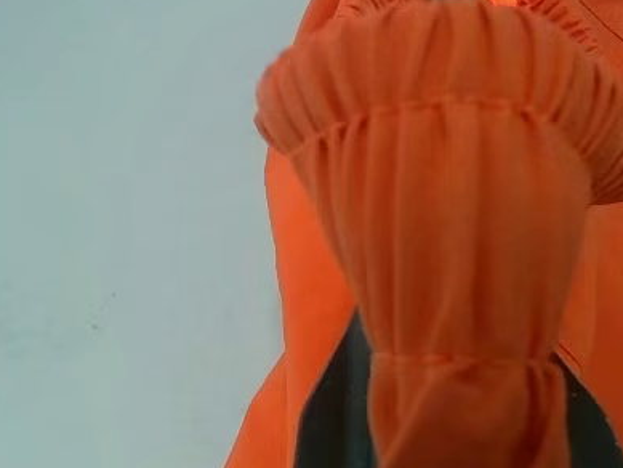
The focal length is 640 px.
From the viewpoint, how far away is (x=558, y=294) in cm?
6.2

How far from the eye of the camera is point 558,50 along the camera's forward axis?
0.060 m

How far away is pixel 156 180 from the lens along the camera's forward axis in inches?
13.47

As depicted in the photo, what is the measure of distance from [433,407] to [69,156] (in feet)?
1.172

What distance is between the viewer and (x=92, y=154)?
37.1cm

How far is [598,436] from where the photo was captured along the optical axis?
6.7 centimetres

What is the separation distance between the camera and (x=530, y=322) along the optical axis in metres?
0.060

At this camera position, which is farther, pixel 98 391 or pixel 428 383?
pixel 98 391

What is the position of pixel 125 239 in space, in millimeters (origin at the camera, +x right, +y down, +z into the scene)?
(-92, 3, 325)

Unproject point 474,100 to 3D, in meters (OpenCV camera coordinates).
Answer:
(0.015, -0.012, 0.056)

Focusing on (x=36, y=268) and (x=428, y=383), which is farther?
(x=36, y=268)

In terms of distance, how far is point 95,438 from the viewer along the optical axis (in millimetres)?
269

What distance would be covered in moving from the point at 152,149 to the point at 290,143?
30.6cm

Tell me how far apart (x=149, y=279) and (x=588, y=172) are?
0.864 feet

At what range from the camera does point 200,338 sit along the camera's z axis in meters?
0.276

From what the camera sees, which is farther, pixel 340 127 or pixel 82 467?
pixel 82 467

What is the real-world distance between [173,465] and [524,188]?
223 mm

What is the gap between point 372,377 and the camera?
62 millimetres

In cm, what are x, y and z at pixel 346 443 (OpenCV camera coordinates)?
(0.4, 2.2, 6.6)

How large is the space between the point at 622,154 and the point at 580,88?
1.2 centimetres

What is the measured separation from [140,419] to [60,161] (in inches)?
7.04
